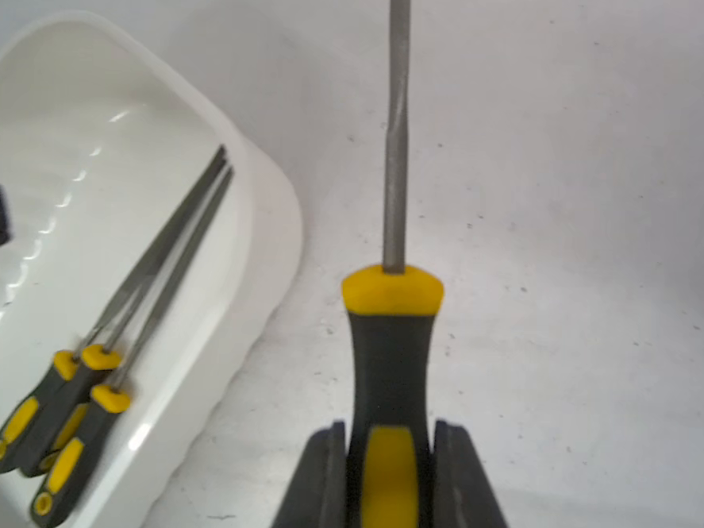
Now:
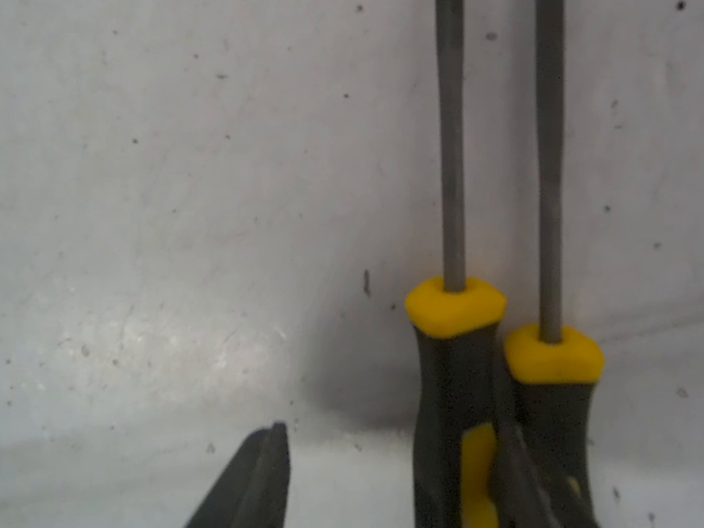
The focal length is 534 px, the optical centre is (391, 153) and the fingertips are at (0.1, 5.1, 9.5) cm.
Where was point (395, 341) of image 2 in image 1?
out of view
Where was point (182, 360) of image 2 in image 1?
[627, 480]
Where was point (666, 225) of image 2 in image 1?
out of view
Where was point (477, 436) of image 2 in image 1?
out of view
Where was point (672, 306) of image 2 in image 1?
out of view
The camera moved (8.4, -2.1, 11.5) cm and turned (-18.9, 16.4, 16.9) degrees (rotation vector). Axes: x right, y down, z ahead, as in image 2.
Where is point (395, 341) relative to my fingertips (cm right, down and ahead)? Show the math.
Match in image 1: out of view, so can't triangulate
Depth by eye ≈ 10.7 cm
Right of the camera ≈ 0.1 cm
Down from the camera ≈ 3.5 cm
Offset = (right, down, depth) − fingertips = (0.1, 3.5, 10.7) − (0.1, 5.1, 9.5) = (0.0, -1.6, 1.2) cm
Between the fingers? no
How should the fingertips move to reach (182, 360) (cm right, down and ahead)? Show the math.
Match in image 1: (627, 480)
Lens distortion: small
Without the rotation = (627, 480) rotated by (18.9, -16.4, -16.9) degrees = (491, 212)
Disparity in x = 491 − 182 = 309 px
Pixels from centre = 491 − 391 = 100 px
Depth = (focal length × move right − pixels from centre × move ahead) / disparity = (534 × 8.4 − 100 × 11.5) / 309 = (4485.6 − 1150) / 309 = 3335.6 / 309 = 10.8 cm
Right of the camera ≈ -4.2 cm
Down from the camera ≈ 3.9 cm
Offset = (right, down, depth) − fingertips = (-4.2, 3.9, 10.8) − (0.1, 5.1, 9.5) = (-4.3, -1.2, 1.3) cm
Between the fingers? no
